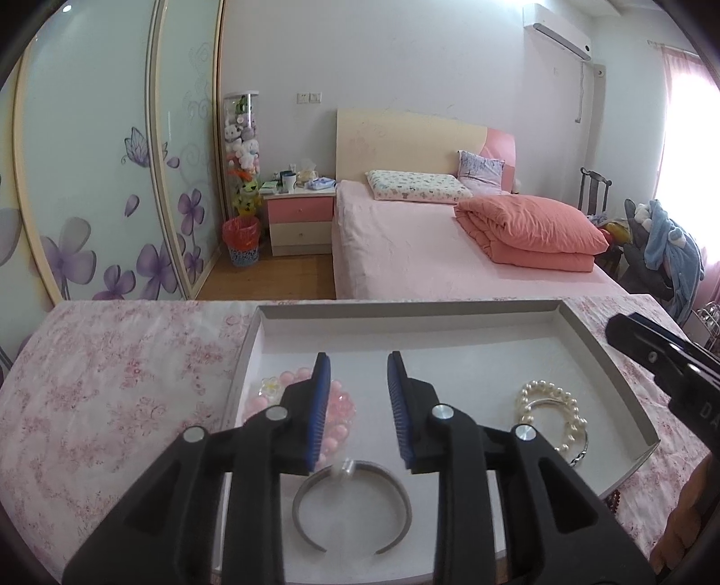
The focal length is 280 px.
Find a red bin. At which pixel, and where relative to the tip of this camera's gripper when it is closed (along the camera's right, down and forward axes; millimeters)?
(243, 241), offset (-745, -373, 1525)

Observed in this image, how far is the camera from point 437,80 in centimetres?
156.9

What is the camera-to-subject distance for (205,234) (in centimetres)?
162.0

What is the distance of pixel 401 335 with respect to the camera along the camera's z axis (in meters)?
0.248

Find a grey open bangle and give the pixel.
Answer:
(350, 499)

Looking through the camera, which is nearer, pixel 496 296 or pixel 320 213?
pixel 496 296

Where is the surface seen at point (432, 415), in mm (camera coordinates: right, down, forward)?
(22, 36, 75)

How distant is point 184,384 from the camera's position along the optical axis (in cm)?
19.0

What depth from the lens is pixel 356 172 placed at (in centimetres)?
186.5

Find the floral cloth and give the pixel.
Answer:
(112,396)

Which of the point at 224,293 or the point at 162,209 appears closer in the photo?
the point at 162,209

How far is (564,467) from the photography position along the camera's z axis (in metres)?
0.048

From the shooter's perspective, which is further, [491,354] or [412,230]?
[412,230]

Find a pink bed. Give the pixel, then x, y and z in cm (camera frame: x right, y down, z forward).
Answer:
[451, 252], at (38.5, -17.4, 110.5)

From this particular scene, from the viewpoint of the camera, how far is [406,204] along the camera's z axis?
154.0cm

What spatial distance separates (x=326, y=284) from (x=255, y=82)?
1.563 metres

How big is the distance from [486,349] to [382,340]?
10.1 centimetres

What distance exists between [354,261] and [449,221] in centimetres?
67.5

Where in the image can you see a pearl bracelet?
(554,399)

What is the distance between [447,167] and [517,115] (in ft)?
2.986

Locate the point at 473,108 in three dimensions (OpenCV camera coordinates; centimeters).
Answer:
(91.5, -148.1, 170.3)

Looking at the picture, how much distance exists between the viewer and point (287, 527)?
11.3 centimetres

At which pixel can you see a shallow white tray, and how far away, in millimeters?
(405,311), 245 millimeters
